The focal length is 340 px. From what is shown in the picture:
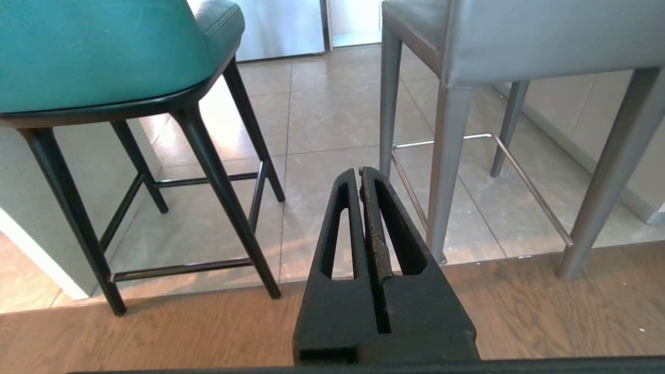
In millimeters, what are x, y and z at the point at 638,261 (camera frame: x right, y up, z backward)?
(767, -182, -840)

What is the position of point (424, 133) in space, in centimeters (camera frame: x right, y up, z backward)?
(36.9, 23.0, -138.2)

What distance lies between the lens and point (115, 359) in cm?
75.1

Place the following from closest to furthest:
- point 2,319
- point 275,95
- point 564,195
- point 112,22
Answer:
point 112,22 < point 2,319 < point 564,195 < point 275,95

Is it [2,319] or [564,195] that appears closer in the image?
[2,319]

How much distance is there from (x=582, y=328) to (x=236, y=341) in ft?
2.530

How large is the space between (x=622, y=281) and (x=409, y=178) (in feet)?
2.069

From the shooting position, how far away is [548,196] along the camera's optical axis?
3.424ft

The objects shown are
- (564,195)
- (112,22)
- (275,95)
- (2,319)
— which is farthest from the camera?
(275,95)

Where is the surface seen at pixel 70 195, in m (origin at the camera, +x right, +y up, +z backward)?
(-0.516, -0.012, -0.643)

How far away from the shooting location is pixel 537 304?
77.6 centimetres

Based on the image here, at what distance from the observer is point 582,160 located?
43.70 inches

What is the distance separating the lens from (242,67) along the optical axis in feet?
6.987

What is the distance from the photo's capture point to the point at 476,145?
1.282 meters

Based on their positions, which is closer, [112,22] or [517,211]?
[112,22]

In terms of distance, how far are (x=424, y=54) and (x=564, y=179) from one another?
82.8 centimetres

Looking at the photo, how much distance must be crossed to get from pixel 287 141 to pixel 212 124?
0.430 metres

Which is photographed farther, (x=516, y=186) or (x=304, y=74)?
(x=304, y=74)

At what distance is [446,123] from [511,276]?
1.712ft

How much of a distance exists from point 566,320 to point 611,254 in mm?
266

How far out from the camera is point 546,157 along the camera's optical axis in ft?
3.898

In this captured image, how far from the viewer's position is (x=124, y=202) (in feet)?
2.872

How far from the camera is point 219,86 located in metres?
1.913
